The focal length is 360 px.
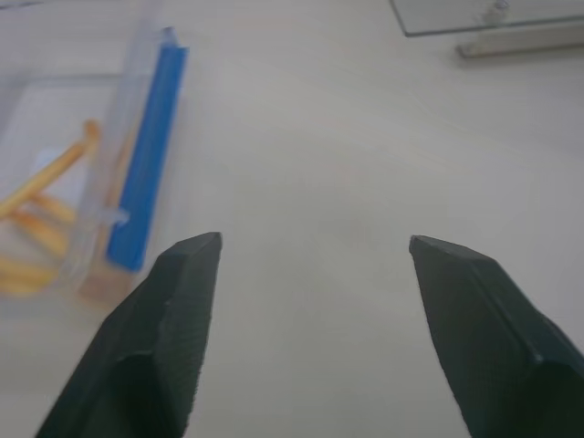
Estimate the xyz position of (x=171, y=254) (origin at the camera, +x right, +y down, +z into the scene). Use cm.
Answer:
(-2.7, 0.7, 7.9)

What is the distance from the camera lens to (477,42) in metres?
0.258

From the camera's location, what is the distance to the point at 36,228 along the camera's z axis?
197mm

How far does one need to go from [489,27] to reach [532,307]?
0.276 meters

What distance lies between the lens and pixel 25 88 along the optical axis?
256 mm

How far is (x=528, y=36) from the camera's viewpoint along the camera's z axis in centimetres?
25.4

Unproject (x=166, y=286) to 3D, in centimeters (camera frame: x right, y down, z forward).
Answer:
(-2.4, 1.3, 6.8)

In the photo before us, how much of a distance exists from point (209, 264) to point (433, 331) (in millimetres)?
56

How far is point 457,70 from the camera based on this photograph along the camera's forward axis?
24.8cm

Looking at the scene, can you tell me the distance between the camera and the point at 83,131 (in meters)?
0.227

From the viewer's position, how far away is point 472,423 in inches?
2.73

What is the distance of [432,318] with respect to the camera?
8.5 cm

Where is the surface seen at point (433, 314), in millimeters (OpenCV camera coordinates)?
(33, 22, 84)

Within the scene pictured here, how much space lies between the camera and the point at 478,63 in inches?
9.79

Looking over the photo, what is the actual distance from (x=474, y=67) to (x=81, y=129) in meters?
0.267

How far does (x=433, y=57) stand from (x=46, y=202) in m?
0.270
